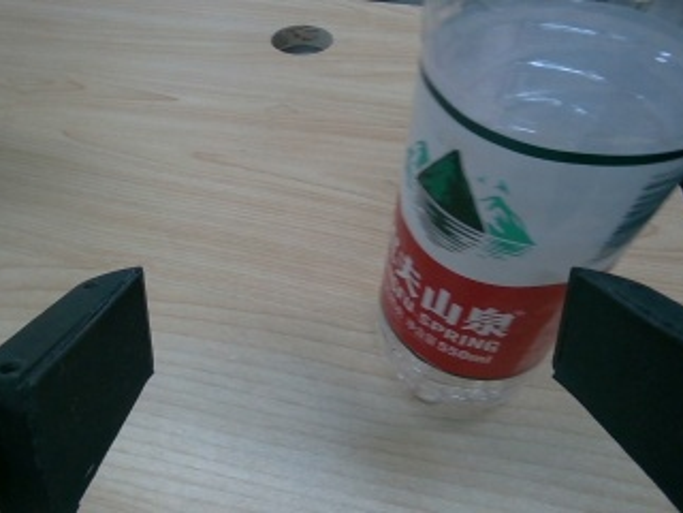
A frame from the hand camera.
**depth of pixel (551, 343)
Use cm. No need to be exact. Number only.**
14

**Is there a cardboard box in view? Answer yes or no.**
No

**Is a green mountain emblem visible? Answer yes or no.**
Yes

